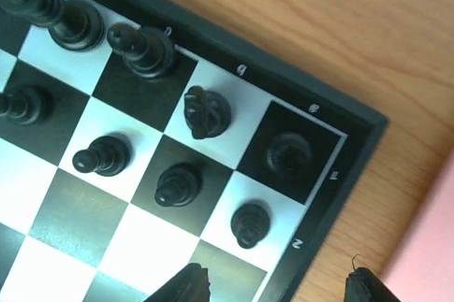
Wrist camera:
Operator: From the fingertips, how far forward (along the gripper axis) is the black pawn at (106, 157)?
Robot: I'd say 4.5 cm.
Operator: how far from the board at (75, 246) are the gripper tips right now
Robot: Estimated at 9.8 cm.
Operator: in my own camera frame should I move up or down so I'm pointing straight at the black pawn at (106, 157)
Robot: Nudge it up.
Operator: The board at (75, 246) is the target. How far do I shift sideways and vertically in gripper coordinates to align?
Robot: You'd move 8.4 cm to the left and 2.5 cm down.
